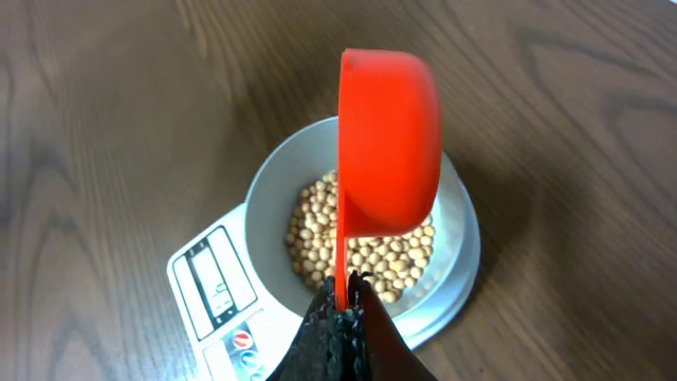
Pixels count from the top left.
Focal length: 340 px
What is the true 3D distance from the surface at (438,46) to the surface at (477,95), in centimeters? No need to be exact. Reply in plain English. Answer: The vector from the surface at (438,46) to the surface at (477,95) has a length of 7 cm.
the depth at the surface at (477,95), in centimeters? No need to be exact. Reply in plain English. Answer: Looking through the camera, the surface at (477,95) is about 29 cm away.
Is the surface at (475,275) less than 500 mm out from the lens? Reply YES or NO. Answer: YES
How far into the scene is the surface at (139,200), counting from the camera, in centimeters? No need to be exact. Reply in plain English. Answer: Looking through the camera, the surface at (139,200) is about 32 cm away.
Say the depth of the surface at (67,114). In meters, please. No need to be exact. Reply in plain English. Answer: The surface at (67,114) appears at a camera distance of 0.40 m.
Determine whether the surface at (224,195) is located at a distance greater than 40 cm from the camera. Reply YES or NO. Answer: NO
